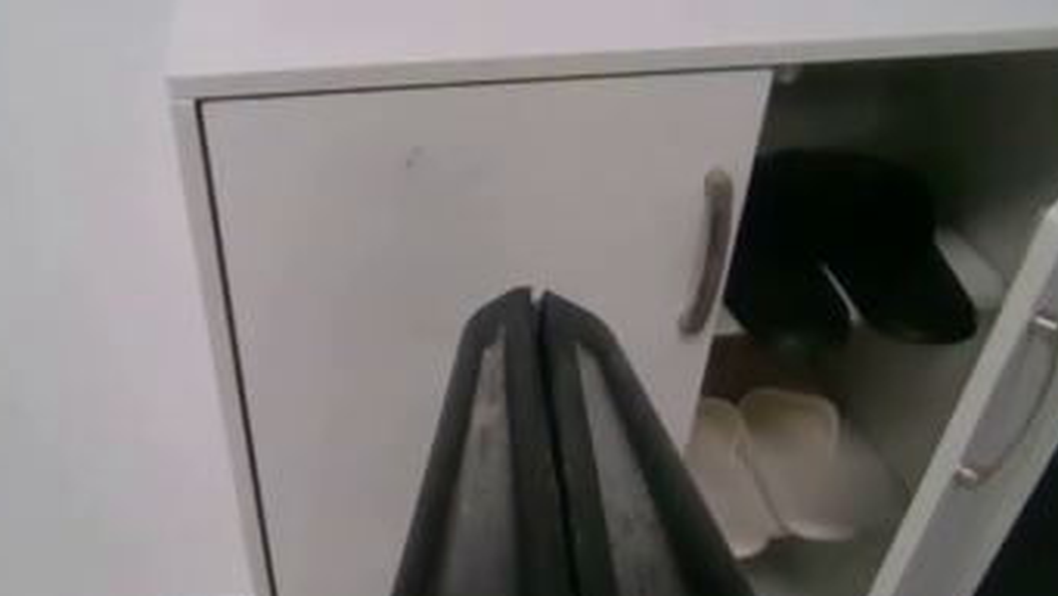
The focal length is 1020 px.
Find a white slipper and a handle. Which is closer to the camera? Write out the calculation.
White slipper: pixel (817, 467), depth ≈ 90.5 cm
Handle: pixel (693, 321), depth ≈ 57.5 cm
Depths: 57.5 < 90.5
Closer to the camera: handle
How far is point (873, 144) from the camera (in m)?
0.891
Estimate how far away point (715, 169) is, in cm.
52.0
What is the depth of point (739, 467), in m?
0.905
